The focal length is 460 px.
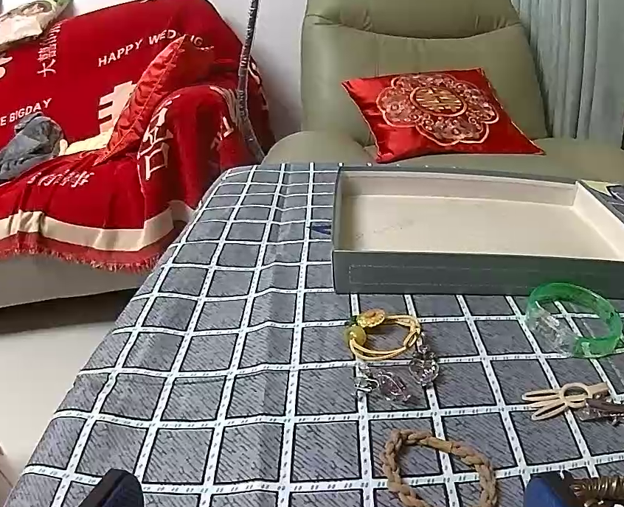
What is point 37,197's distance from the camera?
3.385 ft

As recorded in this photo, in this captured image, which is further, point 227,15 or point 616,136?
point 227,15

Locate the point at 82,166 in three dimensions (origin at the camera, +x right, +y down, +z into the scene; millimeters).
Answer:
(-614, -258, 1114)

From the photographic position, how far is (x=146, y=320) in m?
0.314

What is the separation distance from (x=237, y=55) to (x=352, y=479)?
163.4cm

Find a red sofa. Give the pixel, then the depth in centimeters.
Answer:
(93,103), 146.2 centimeters

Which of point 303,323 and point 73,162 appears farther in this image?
point 73,162

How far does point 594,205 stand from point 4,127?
1.846m

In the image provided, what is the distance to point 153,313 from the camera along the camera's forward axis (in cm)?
32.2

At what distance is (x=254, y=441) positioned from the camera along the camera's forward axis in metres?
0.217

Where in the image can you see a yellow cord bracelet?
[382, 337]

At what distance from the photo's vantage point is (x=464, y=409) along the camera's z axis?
8.93 inches

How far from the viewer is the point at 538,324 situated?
283 mm

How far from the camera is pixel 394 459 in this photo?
0.194 metres

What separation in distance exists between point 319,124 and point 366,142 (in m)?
0.163

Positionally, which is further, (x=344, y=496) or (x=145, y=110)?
(x=145, y=110)

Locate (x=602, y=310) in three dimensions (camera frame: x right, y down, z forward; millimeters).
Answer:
(218, 34, 291)

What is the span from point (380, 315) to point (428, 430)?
9.2cm

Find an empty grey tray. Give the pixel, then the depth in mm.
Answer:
[496, 279], 318 mm

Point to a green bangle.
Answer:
[575,316]

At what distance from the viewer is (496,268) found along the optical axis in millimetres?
313

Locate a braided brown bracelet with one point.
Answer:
(439, 477)
